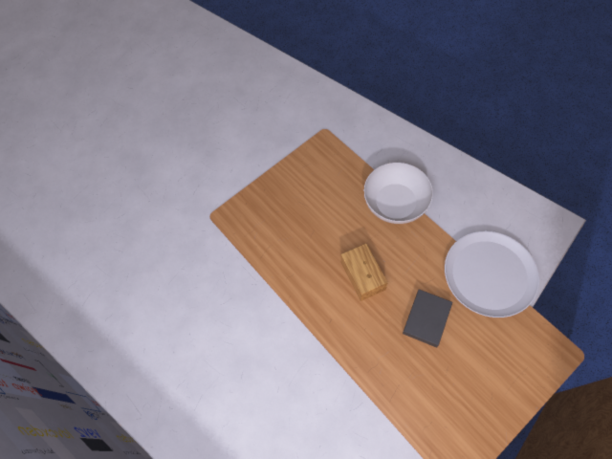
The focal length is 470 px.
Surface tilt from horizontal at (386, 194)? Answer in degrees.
0°.
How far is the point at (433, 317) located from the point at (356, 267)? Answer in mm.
130 mm.
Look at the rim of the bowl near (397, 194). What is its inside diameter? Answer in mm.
104 mm.
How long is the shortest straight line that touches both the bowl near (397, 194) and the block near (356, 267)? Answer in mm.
48 mm.
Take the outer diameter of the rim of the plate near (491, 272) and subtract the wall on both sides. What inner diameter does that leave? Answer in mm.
133 mm.
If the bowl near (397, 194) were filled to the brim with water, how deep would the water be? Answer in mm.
32 mm.
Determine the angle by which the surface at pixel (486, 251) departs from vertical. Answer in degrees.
90°.
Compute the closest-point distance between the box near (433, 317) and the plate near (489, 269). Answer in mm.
10 mm.
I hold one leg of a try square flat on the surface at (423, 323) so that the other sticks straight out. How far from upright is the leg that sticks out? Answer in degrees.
0°.
